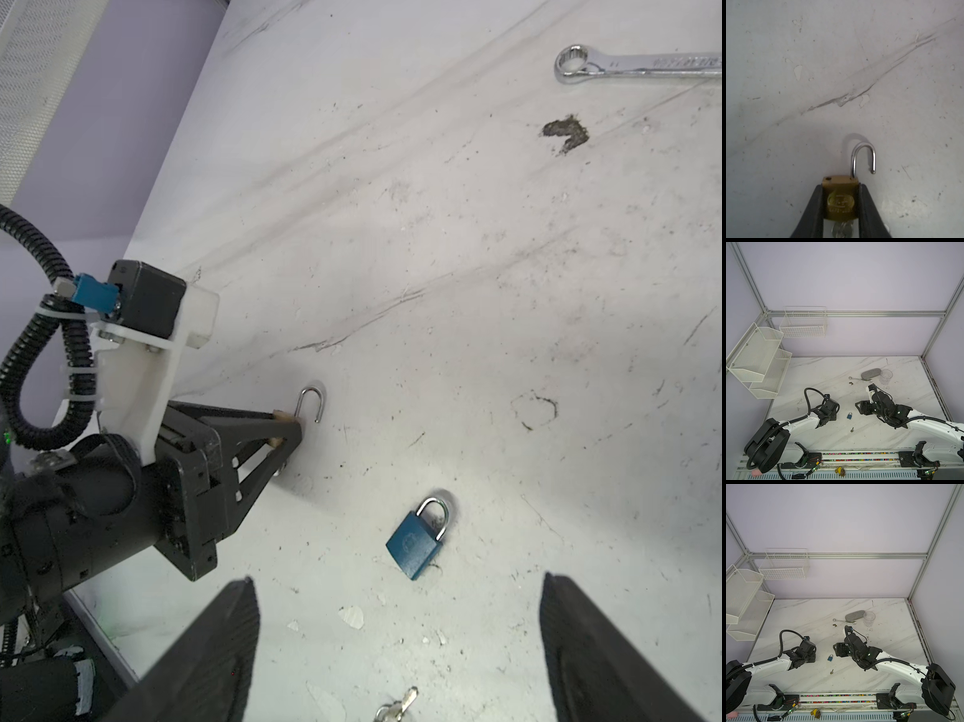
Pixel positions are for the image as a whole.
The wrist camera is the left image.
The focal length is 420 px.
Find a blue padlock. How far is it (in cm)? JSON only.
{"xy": [414, 545], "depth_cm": 23.0}
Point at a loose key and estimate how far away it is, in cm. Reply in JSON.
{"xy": [395, 713], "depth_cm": 22.0}
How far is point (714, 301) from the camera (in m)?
0.20
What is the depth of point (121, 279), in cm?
20.7
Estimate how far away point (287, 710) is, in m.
0.25
